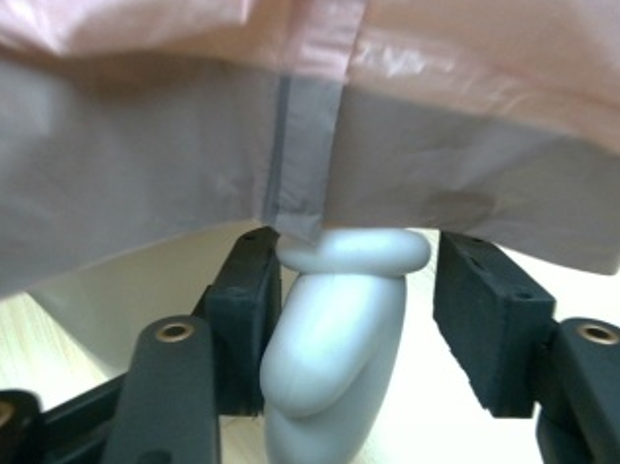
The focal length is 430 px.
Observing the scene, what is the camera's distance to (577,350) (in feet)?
0.206

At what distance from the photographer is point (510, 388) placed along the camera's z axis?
74 millimetres

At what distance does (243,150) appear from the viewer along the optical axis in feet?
0.254

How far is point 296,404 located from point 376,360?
0.018 meters

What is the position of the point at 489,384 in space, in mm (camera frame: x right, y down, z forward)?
(32, 27, 76)

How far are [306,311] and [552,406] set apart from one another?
4.4 centimetres

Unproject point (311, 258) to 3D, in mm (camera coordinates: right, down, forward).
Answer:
(0, 5, 83)

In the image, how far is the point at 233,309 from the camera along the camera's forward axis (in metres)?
0.073

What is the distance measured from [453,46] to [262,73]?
0.101 feet

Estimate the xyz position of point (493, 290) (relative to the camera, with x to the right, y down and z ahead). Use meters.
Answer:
(0.032, 0.010, 0.074)

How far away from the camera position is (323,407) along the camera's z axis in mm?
78

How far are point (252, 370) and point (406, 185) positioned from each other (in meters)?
0.043

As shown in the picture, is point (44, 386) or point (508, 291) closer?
point (508, 291)

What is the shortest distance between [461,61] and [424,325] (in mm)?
260

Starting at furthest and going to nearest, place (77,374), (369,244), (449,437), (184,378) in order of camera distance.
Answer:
(77,374), (449,437), (369,244), (184,378)

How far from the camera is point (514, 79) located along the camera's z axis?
0.069 m

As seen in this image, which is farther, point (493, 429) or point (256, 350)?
point (493, 429)

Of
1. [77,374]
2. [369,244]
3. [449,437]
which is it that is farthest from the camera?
[77,374]

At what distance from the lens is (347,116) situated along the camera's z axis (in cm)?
6.9

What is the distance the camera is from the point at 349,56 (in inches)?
2.60

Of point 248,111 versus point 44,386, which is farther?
point 44,386

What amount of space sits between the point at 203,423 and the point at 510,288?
0.179ft

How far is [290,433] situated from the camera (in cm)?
8.1
